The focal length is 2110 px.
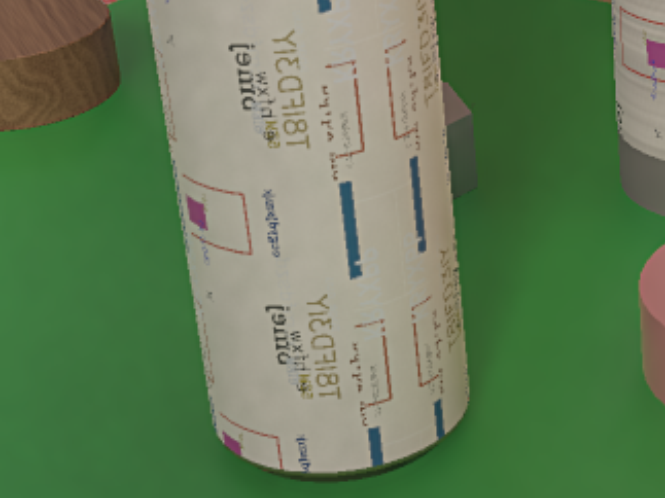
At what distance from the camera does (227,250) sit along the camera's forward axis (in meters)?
0.396

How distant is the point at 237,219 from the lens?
0.391 meters

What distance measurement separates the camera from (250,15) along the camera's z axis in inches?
14.58

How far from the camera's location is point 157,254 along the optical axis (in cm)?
51.9

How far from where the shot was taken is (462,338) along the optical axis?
423 millimetres

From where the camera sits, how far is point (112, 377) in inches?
18.33

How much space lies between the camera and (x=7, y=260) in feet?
1.723

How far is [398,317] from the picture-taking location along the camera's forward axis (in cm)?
40.1
